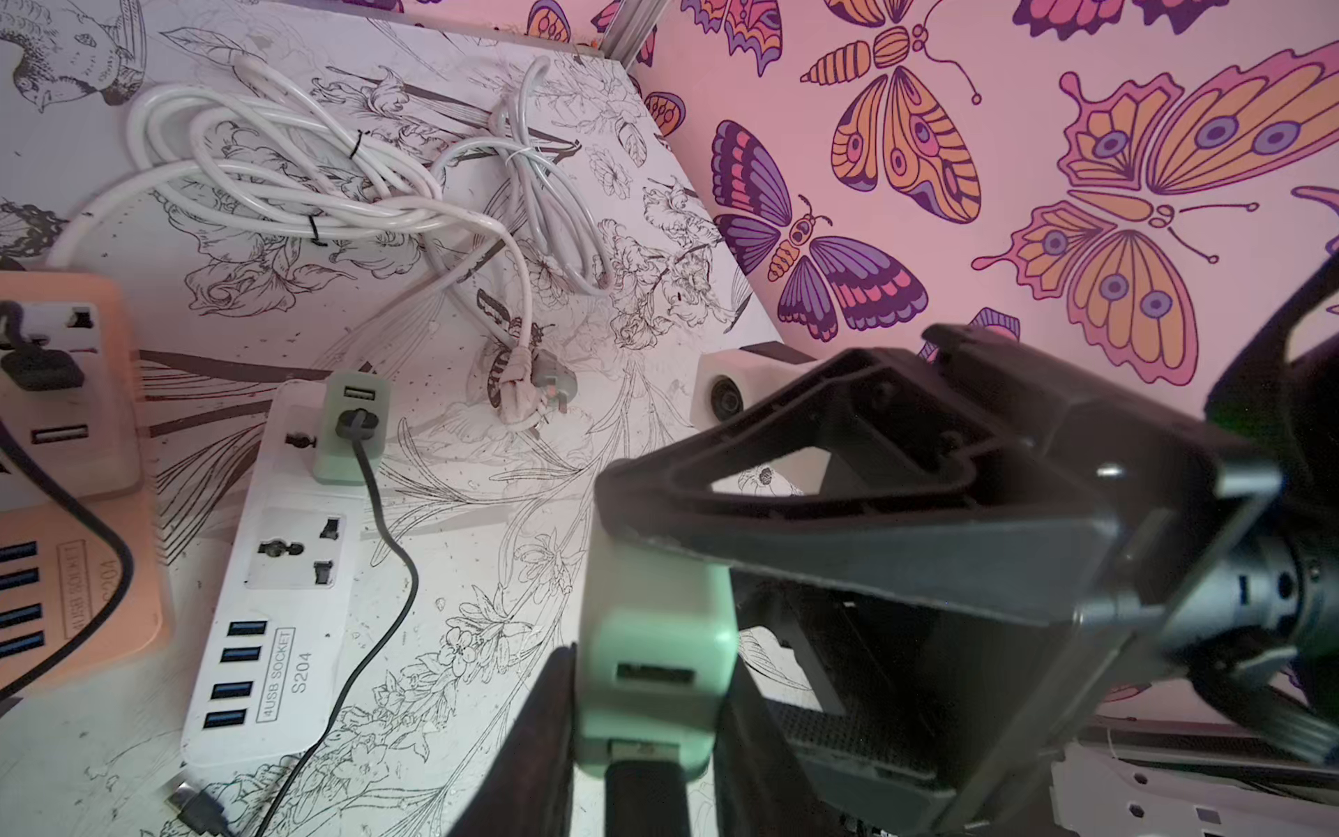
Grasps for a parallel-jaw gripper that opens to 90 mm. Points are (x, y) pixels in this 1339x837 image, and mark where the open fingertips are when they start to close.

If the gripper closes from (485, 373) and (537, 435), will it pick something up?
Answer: Yes

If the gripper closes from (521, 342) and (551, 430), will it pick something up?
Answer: No

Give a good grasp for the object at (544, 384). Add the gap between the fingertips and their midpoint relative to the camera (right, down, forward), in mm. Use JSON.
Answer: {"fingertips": [[468, 356], [575, 366]], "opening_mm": 85, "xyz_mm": [-93, -35, 358]}

